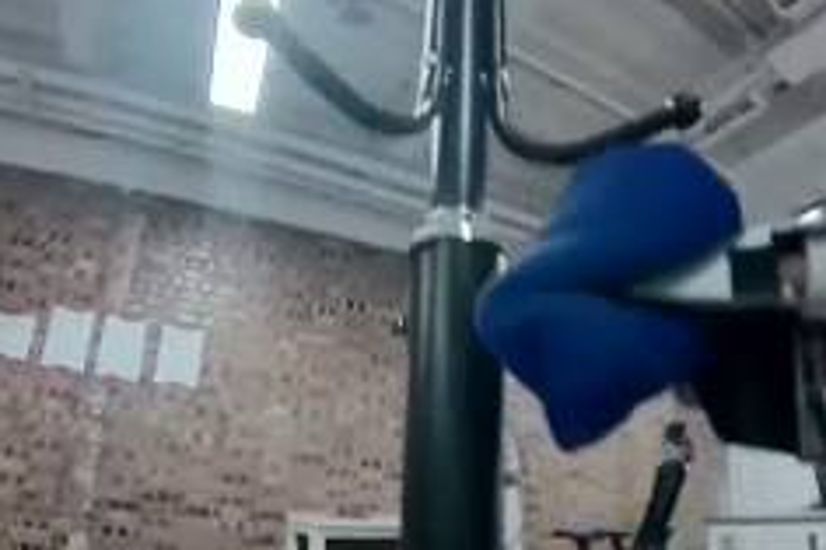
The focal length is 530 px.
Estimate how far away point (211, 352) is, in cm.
232.0
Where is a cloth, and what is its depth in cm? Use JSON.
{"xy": [603, 296], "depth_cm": 18.8}
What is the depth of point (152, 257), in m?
2.28
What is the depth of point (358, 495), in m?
2.49
